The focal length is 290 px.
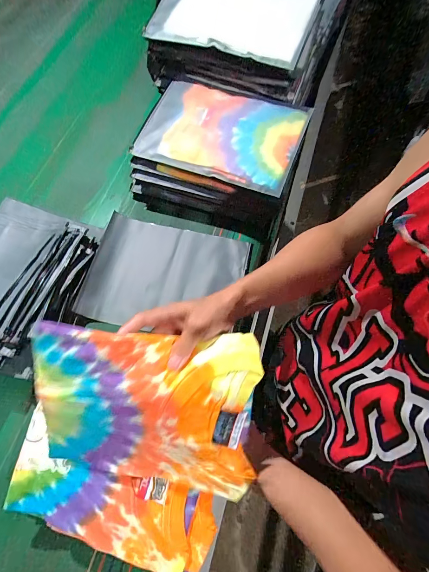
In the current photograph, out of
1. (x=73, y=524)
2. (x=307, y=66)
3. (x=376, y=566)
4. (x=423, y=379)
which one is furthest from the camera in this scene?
(x=307, y=66)

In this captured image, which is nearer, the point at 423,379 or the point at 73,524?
the point at 423,379

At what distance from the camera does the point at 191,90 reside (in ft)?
2.189

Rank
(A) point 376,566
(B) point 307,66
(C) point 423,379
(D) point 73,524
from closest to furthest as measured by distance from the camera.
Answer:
(C) point 423,379 < (A) point 376,566 < (D) point 73,524 < (B) point 307,66

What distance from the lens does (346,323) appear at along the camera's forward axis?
33.4cm

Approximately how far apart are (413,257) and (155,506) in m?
0.450

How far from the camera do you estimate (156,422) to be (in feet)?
1.175

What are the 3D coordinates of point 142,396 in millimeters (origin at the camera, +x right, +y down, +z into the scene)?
(-83, 128, 337)

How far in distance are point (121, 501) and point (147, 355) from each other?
9.27 inches

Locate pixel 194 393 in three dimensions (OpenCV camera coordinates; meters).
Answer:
(-0.023, 0.128, 0.345)

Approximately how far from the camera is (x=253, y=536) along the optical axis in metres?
0.892

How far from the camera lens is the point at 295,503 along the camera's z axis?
14.77 inches

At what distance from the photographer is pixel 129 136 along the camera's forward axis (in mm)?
969

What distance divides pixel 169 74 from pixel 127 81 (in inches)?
5.96

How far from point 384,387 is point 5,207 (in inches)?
33.09

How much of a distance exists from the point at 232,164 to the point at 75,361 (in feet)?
1.546

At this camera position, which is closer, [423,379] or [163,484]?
[423,379]

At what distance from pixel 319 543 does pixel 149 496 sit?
0.746ft

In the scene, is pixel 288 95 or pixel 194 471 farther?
pixel 288 95

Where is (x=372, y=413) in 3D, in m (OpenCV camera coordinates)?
(0.144, 0.116, 0.264)

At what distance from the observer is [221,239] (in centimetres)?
69.4

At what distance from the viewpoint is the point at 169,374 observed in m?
0.351

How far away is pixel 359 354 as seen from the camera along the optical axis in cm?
32.0
